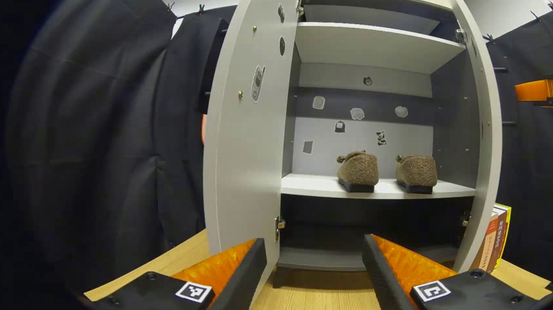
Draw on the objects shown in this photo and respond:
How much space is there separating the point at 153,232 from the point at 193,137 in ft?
2.240

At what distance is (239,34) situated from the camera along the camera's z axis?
20.5 cm

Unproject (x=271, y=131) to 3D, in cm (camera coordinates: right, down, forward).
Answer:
(-0.9, -4.7, 37.8)

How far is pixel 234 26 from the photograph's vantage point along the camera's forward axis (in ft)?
0.668

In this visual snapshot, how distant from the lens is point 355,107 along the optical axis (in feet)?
2.168

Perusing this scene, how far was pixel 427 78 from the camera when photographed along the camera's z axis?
582mm

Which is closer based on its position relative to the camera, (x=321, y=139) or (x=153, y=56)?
(x=321, y=139)

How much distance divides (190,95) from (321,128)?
841mm

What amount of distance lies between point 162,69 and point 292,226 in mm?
1182

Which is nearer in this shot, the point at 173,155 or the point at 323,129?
the point at 323,129

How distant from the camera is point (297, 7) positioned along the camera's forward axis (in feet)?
1.366

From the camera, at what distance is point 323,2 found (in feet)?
1.597

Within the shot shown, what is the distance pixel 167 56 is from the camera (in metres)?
1.029

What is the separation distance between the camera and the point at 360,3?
45.1 centimetres

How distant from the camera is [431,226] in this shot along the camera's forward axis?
1.833 feet

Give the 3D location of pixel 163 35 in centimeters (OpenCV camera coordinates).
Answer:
(-77.8, -83.7, 98.5)

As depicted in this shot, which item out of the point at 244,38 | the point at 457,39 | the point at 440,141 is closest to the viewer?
the point at 244,38

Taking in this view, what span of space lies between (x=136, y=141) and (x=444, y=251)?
55.51 inches

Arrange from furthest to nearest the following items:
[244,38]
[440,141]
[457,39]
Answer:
[440,141], [457,39], [244,38]

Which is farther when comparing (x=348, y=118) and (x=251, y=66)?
(x=348, y=118)

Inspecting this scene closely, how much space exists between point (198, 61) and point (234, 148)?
45.28 inches

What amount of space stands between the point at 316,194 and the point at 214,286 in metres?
0.365

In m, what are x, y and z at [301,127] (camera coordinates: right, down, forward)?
(0.084, -0.108, 0.706)
